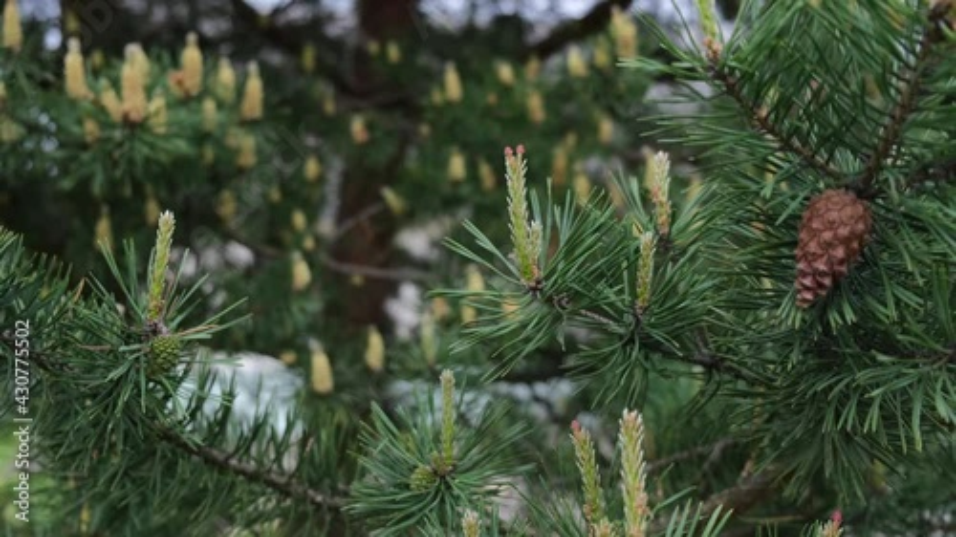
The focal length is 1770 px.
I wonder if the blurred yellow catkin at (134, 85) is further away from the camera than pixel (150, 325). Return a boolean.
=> True
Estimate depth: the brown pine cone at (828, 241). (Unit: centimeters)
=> 68.7 centimeters or so.
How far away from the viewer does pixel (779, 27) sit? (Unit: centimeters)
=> It's roughly 67.0 centimeters from the lens.
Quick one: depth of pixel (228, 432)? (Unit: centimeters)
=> 88.4 centimeters.
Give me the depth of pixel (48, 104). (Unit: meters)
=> 1.093 meters from the camera.
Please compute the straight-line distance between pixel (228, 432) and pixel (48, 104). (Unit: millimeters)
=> About 312 millimeters apart.
